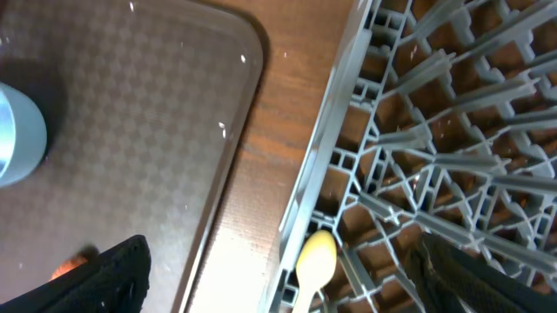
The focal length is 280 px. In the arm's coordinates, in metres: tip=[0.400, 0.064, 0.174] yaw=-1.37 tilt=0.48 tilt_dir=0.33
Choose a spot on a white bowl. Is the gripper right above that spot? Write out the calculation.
White bowl: at (22, 121)
Spot straight below the gripper: (288, 200)
Gap right in the picture ≈ -0.242 m
Gap up in the picture ≈ 0.071 m
Picture right, in the arm's axes = (cos(yaw), sin(yaw)) = (cos(-1.37), sin(-1.37)) = (0.199, -0.980)
Picture up, in the arm's axes = (-sin(yaw), cos(yaw)) = (0.980, 0.199)
Move = gap right · picture right + gap up · picture up = -0.242 · (0.199, -0.980) + 0.071 · (0.980, 0.199) = (0.021, 0.251) m
Target = tip + move = (0.400, 0.064) + (0.021, 0.251) = (0.421, 0.315) m
Distance to move = √(0.021² + 0.251²) = 0.252 m
Lined up (within 0.02 m)? 0.252 ≥ 0.02, so no
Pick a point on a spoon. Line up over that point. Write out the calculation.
Spoon: at (316, 264)
Spot straight below the gripper: (288, 200)
Gap right in the picture ≈ 0.025 m
Gap up in the picture ≈ -0.053 m
Picture right, in the arm's axes = (cos(yaw), sin(yaw)) = (cos(-1.37), sin(-1.37)) = (0.199, -0.980)
Picture up, in the arm's axes = (-sin(yaw), cos(yaw)) = (0.980, 0.199)
Move = gap right · picture right + gap up · picture up = 0.025 · (0.199, -0.980) + (-0.053) · (0.980, 0.199) = (-0.047, -0.035) m
Target = tip + move = (0.400, 0.064) + (-0.047, -0.035) = (0.353, 0.029) m
Distance to move = √((-0.047)² + (-0.035)²) = 0.059 m
Lined up already (within 0.02 m)? 0.059 ≥ 0.02, so no
